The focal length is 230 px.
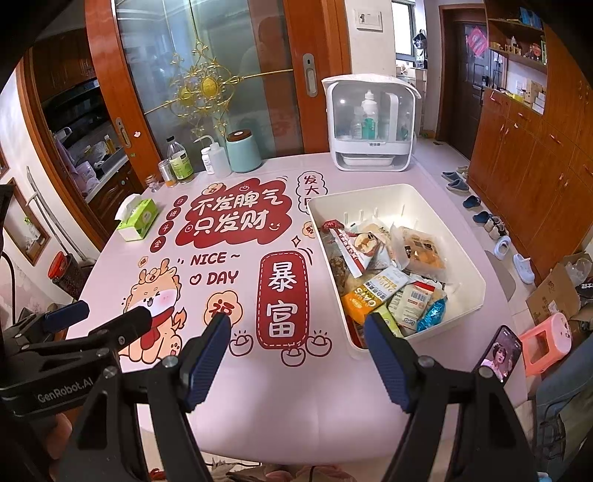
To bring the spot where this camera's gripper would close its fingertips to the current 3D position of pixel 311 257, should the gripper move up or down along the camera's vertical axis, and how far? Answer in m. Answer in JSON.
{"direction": "up", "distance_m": 0.031}

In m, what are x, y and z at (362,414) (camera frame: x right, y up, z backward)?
(0.096, -0.235, -0.264)

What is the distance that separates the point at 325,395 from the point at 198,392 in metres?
0.28

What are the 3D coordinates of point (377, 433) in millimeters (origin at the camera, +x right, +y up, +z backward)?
(118, -261, -240)

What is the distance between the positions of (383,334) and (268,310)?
12.82 inches

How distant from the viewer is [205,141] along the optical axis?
2.545ft

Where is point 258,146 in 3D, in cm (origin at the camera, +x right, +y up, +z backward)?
(-15.2, 43.4, -82.1)

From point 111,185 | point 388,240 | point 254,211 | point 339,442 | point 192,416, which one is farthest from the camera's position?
point 111,185

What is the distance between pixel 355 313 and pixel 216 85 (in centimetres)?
82.6

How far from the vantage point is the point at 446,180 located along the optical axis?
186.1cm

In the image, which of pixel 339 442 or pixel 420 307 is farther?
pixel 420 307

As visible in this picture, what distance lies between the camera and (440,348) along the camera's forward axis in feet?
1.00

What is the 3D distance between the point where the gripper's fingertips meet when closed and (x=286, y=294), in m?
0.29

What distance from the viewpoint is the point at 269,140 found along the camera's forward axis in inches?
31.82

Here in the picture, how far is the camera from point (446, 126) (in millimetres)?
2345

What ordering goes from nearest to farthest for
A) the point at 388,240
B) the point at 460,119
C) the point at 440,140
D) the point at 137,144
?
the point at 388,240 < the point at 137,144 < the point at 460,119 < the point at 440,140

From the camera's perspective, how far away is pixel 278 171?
728 millimetres

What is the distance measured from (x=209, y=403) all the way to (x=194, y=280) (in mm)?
269

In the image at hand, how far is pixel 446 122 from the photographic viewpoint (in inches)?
90.95

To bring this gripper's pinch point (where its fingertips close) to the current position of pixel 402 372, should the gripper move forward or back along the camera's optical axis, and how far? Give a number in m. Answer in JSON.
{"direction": "back", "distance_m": 0.058}

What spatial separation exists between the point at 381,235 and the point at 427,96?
3230mm

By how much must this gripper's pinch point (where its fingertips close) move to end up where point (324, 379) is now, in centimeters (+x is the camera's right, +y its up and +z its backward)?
(4.1, -15.4, -18.1)

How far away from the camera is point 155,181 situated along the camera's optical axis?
78.9cm

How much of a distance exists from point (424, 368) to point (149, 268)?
0.63m

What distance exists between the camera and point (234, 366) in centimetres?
33.8

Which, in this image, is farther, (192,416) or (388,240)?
(388,240)

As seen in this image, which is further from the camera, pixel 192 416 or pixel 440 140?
pixel 440 140
